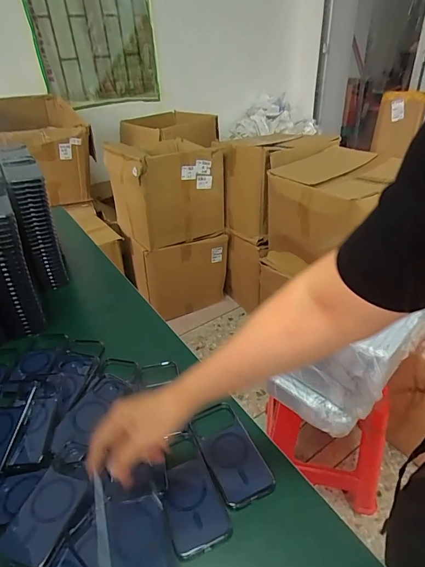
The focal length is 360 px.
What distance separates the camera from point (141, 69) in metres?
2.527

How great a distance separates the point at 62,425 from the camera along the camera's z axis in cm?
57.1

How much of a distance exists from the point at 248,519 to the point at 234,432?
115mm

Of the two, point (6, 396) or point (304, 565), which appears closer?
point (304, 565)

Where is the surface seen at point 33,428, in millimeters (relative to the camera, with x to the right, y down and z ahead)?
(-281, 227, 570)

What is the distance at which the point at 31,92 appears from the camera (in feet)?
7.391

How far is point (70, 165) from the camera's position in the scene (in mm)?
1957

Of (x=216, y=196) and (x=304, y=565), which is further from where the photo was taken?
(x=216, y=196)

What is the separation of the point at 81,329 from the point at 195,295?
1112 millimetres

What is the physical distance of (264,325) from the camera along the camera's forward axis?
0.377 metres

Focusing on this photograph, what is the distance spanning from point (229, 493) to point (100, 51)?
8.582 ft

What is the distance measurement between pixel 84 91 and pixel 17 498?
2.514m

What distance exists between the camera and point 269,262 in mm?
1665

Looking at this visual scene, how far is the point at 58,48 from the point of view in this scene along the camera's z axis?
230.8 cm

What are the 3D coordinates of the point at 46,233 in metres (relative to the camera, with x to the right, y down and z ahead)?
(-0.399, -0.119, 0.871)

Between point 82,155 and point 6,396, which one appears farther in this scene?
point 82,155

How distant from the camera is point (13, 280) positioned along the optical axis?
0.712 meters

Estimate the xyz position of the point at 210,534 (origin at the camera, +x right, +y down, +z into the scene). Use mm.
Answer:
(-2, 309, 448)

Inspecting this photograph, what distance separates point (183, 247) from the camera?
182.9cm

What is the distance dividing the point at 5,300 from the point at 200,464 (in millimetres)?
501

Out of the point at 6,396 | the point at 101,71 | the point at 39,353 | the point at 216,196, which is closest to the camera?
the point at 6,396

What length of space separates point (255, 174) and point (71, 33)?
1.538 meters

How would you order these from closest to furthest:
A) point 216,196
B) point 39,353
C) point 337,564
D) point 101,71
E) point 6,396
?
point 337,564, point 6,396, point 39,353, point 216,196, point 101,71
